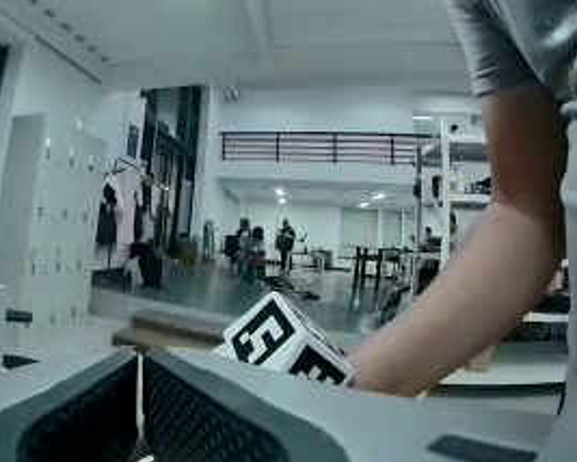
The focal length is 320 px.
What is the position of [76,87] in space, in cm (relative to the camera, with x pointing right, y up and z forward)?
(-210.0, 152.7, 268.2)

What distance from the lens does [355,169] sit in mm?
5109

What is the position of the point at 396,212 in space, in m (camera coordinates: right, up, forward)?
(1.764, 0.274, 5.719)

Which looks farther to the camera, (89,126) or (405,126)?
(405,126)

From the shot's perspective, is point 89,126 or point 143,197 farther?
point 143,197

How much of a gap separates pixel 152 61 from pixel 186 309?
277.5 centimetres

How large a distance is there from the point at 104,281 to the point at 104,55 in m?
2.73

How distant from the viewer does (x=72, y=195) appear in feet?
7.54

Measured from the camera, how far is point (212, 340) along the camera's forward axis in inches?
114.63

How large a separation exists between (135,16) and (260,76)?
4.520 feet

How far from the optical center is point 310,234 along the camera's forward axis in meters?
5.48

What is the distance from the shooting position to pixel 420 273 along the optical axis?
3314 mm

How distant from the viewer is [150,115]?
4.07 metres

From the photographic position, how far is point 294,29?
2.82 meters

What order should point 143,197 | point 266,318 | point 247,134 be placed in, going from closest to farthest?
point 266,318, point 143,197, point 247,134

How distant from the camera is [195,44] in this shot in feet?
9.65

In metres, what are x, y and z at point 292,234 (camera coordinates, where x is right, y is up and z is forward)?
(0.070, -0.051, 5.328)

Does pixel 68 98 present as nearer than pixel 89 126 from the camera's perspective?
Yes

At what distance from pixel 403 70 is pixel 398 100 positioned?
229.3 centimetres

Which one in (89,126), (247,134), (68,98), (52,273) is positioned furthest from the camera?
(247,134)

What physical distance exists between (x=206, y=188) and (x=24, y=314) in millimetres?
3979

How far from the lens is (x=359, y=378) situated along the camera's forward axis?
29.2 cm

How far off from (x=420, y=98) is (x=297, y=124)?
7.123ft
